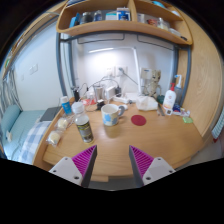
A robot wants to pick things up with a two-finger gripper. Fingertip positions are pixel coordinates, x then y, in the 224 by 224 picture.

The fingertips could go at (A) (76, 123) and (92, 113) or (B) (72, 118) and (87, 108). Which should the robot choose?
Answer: B

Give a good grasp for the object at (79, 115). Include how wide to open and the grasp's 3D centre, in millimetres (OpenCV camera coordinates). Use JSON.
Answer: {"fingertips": [[71, 117], [87, 109]], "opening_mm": 59, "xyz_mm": [-106, 5, 267]}

